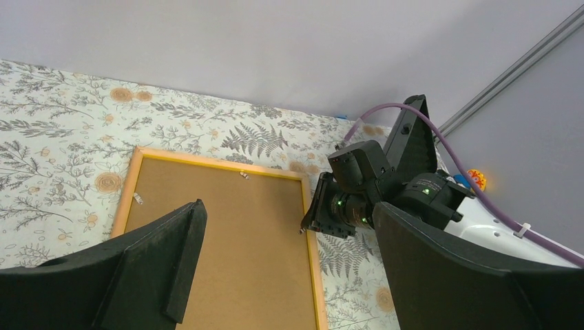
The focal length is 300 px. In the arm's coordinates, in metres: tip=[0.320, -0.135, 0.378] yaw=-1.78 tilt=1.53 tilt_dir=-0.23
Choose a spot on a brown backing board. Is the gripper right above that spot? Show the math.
Brown backing board: pixel (256, 290)
Going straight down, the gripper lands at: (192, 324)
Error right in the picture ≈ 0.089 m
Error up in the picture ≈ 0.055 m
Picture right, in the arm's axes = (cos(yaw), sin(yaw)) = (cos(-1.78), sin(-1.78)) = (-0.208, -0.978)
Picture up, in the arm's axes = (-sin(yaw), cos(yaw)) = (0.978, -0.208)
Move = error right · picture right + error up · picture up = 0.089 · (-0.208, -0.978) + 0.055 · (0.978, -0.208) = (0.035, -0.098) m
Target = tip + move = (0.320, -0.135) + (0.035, -0.098) = (0.355, -0.233) m
Distance to move = √(0.035² + (-0.098)²) = 0.104 m
Lined up (within 0.02 m)? 0.104 ≥ 0.02, so no
